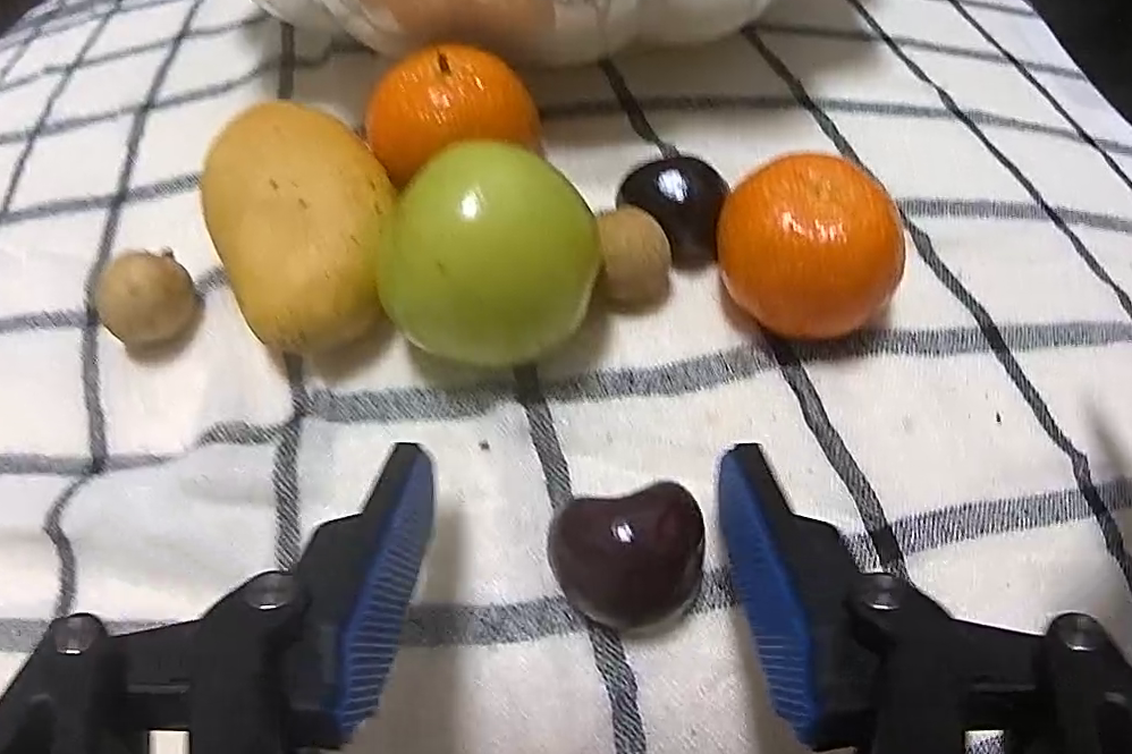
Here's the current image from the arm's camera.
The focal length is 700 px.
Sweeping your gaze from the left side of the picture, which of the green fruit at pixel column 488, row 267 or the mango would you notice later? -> the green fruit
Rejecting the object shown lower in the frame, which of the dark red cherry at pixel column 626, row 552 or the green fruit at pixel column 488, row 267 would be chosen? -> the green fruit
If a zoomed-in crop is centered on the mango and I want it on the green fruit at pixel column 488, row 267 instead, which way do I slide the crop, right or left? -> right
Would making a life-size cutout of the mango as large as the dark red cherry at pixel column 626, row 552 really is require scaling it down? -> yes
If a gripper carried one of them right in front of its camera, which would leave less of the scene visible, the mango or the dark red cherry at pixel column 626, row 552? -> the mango
